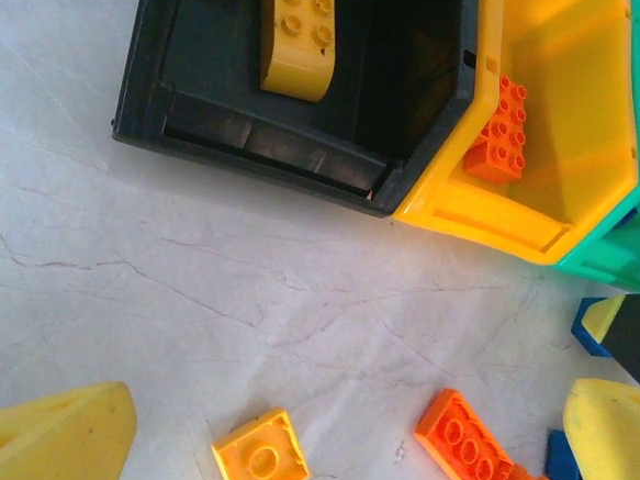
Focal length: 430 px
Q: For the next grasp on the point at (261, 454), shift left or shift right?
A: Left
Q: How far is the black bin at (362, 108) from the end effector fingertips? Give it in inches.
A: About 6.8 inches
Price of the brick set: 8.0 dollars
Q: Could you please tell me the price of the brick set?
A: The brick set costs 8.0 dollars.
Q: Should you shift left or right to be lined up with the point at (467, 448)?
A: Right
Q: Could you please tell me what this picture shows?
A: It shows toy building bricks on a pale, veined surface and in coloured plastic bins, with yellow gripper fingers at the lower edges.
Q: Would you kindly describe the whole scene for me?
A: A black bin, a yellow bin and a green bin stand side by side on a pale surface with thin, dark veins. A yellow brick lies in the black bin and orange bricks are in the yellow one, while more bricks lie on the surface in front. Two yellow gripper fingers reach in from the lower left and lower right.
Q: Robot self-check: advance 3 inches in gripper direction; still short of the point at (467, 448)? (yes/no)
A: Yes
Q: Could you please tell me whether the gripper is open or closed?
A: The gripper is open.
